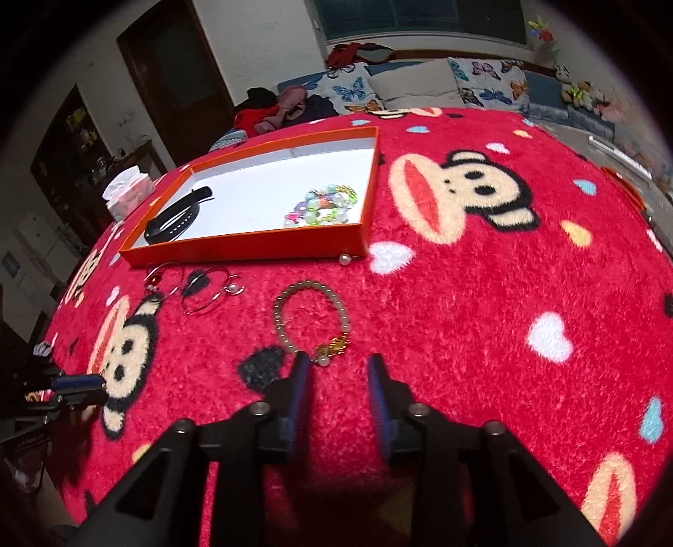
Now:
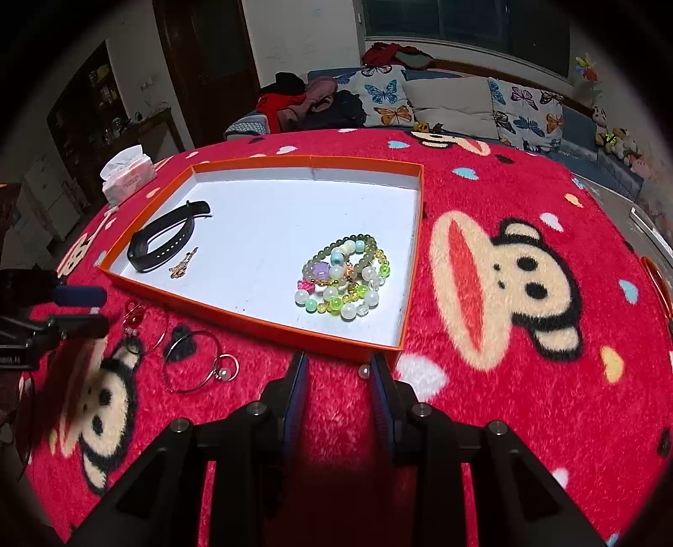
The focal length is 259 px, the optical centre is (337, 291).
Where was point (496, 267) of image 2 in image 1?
[447, 181]
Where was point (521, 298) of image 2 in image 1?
[471, 196]
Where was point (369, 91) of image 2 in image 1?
[338, 91]
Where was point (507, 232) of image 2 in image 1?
[454, 158]
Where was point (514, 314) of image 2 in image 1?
[467, 207]
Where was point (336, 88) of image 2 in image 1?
[306, 95]
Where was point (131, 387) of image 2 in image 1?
[153, 327]
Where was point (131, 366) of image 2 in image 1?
[152, 312]
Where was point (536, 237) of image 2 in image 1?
[482, 158]
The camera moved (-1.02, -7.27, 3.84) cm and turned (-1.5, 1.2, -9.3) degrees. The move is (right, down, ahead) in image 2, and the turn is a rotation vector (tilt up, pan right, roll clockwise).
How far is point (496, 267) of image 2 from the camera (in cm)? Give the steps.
In image 1: (447, 181)
Lens distortion: too large to triangulate
Depth by eye ≈ 17.4 cm
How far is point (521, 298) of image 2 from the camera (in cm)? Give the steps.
In image 1: (471, 196)
Lens distortion: too large to triangulate
Depth by eye ≈ 15.4 cm
